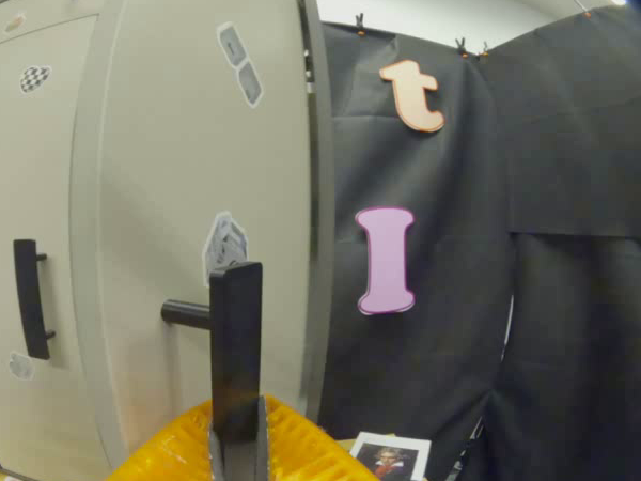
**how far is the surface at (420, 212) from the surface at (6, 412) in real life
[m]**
roughly 1.041 meters

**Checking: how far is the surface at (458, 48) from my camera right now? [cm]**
roughly 100.0 centimeters

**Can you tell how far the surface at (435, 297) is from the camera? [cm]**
roughly 96.6 centimeters

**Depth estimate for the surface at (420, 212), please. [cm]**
roughly 94.0 centimeters

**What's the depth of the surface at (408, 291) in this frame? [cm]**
roughly 94.2 centimeters

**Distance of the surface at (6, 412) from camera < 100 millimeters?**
no

